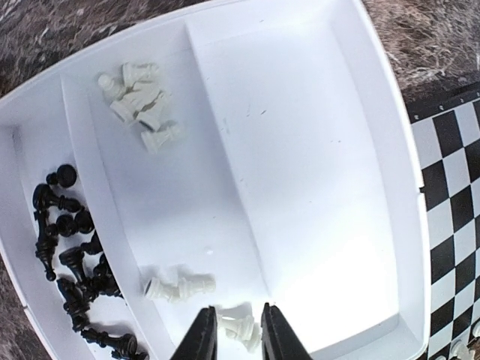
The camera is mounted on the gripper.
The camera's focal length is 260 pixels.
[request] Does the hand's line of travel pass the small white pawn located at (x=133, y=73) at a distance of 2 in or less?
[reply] No
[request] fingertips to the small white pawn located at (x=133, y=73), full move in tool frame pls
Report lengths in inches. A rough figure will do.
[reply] left: 3, up: 4, forward: 4
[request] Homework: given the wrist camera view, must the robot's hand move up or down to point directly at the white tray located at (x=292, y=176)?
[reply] up
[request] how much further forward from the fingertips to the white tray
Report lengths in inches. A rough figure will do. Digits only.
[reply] 3
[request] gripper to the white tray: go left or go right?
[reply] right
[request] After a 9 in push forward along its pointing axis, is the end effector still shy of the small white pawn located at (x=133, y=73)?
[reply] No
